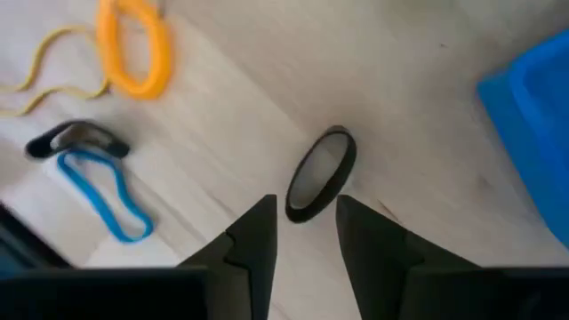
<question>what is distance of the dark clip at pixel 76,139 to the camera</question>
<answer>Approximately 17.3 centimetres.</answer>
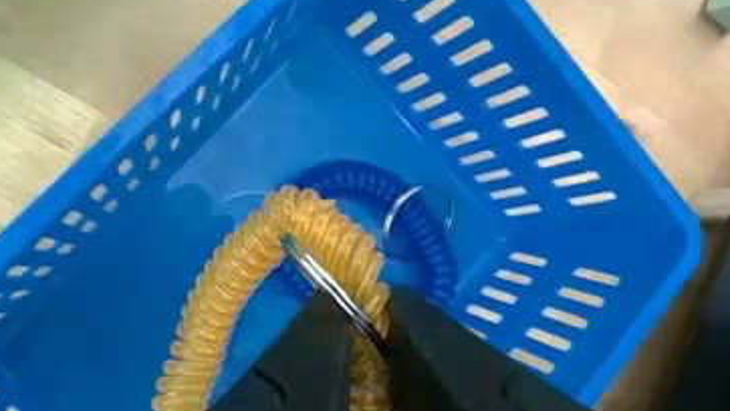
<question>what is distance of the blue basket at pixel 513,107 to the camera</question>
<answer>Approximately 16.6 centimetres.</answer>
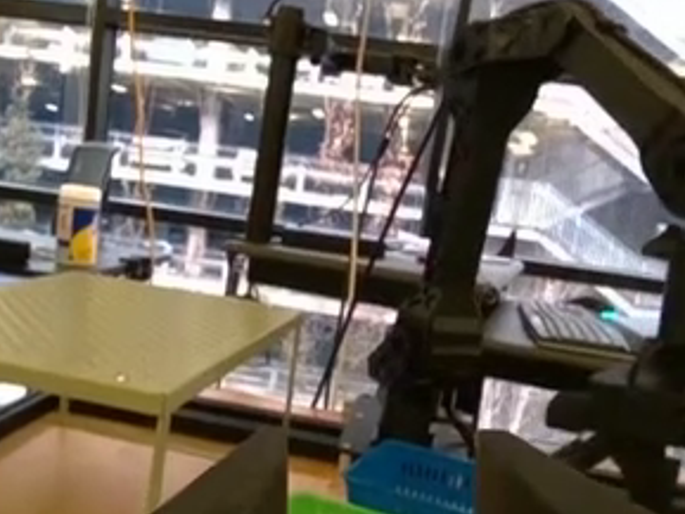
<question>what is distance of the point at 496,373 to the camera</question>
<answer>Approximately 113.7 centimetres.</answer>
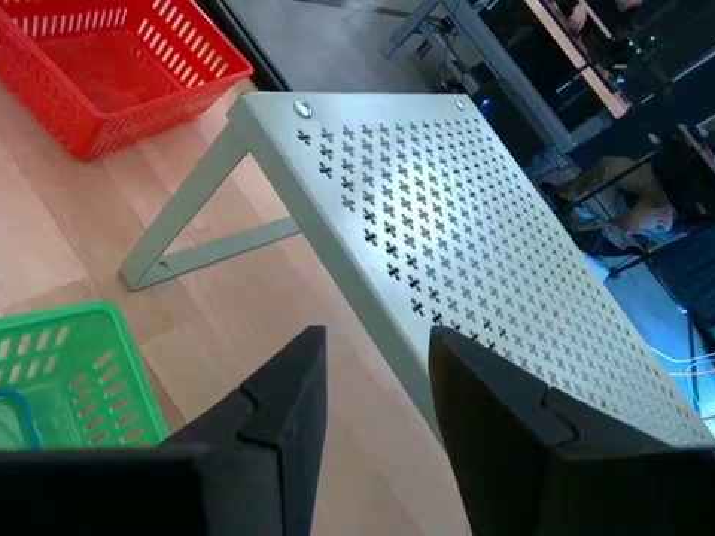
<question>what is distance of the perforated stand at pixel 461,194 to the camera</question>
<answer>Approximately 27.0 centimetres.</answer>
